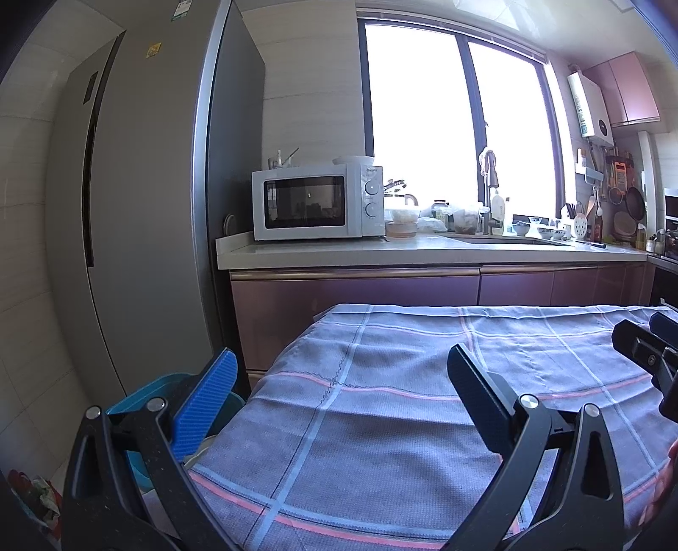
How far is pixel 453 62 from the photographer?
1.11 m

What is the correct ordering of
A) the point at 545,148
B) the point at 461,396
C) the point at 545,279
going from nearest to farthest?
1. the point at 461,396
2. the point at 545,279
3. the point at 545,148

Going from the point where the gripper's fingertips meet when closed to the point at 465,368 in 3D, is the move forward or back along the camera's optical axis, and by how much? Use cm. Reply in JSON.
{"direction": "back", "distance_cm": 4.0}

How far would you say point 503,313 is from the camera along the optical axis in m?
0.40

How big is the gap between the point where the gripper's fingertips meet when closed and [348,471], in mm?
114

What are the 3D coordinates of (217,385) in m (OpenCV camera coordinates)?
(-0.049, 0.044, 0.089)

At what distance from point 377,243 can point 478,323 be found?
472 millimetres

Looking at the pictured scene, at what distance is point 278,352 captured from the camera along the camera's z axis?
0.73 meters

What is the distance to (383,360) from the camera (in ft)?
1.01

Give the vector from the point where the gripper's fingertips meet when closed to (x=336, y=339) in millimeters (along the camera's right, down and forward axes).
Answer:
(-7, 56, 228)

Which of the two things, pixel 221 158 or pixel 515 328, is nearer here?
pixel 515 328

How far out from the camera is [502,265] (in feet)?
2.24

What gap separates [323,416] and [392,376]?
0.324ft

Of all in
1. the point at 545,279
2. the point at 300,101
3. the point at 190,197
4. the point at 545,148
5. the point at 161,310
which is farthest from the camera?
the point at 545,148

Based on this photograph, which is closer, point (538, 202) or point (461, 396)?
point (461, 396)

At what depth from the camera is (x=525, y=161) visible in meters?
1.26

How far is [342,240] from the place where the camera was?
34.04 inches

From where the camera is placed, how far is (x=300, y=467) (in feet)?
0.51

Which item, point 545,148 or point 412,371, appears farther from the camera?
point 545,148

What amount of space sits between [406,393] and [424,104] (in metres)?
1.48

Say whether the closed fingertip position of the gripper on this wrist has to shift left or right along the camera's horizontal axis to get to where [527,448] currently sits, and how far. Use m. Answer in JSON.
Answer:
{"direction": "right", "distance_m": 0.048}

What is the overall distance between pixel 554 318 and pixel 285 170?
2.784 ft

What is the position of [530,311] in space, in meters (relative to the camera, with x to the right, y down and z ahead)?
(0.353, 0.070, 0.392)

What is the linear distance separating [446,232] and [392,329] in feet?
3.04

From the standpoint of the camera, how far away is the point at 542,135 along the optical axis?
1205 mm

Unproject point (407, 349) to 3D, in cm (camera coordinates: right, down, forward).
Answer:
(8.7, 9.9, 32.9)

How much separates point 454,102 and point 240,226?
52.95 inches
